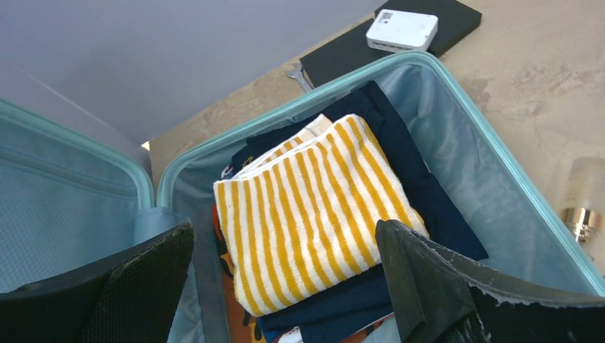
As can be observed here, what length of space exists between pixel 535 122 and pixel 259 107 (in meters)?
0.459

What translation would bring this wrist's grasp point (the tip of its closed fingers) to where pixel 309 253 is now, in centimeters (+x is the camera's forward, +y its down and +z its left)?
(15.5, 5.4, -1.0)

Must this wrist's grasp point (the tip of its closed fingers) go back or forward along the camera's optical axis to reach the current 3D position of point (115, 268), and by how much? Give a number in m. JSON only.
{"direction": "back", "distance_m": 0.063}

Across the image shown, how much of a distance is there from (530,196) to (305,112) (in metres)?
0.281

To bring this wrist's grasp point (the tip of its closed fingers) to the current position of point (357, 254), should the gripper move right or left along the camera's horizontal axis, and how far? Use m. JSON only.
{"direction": "right", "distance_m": 0.056}

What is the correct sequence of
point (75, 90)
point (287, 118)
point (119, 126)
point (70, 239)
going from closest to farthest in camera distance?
point (70, 239)
point (287, 118)
point (75, 90)
point (119, 126)

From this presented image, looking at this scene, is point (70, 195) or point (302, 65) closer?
point (70, 195)

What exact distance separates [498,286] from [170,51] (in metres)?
0.606

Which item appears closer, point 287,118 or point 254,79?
point 287,118

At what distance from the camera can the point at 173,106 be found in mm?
641

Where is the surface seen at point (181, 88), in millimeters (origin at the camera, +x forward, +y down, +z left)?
(611, -170, 252)

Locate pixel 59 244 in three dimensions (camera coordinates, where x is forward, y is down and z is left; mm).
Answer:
(309, 72, 253)

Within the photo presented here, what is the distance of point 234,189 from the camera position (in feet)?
1.233

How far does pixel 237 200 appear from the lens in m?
0.368

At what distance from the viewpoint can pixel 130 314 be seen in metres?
0.088

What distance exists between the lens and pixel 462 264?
0.090m

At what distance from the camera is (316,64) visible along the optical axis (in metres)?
0.576

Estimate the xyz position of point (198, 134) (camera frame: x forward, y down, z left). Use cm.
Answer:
(63.8, -8.2, 22.7)

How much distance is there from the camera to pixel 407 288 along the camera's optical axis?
10.9cm

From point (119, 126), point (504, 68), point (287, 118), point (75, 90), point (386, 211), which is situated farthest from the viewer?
point (119, 126)

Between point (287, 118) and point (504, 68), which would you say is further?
point (504, 68)

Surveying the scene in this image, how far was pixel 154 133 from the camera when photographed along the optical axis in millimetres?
678

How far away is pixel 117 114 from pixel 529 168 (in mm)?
717

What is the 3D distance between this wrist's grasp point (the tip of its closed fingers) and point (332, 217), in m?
0.164

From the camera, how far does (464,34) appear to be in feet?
1.670

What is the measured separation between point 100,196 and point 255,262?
225 mm

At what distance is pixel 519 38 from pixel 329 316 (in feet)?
1.673
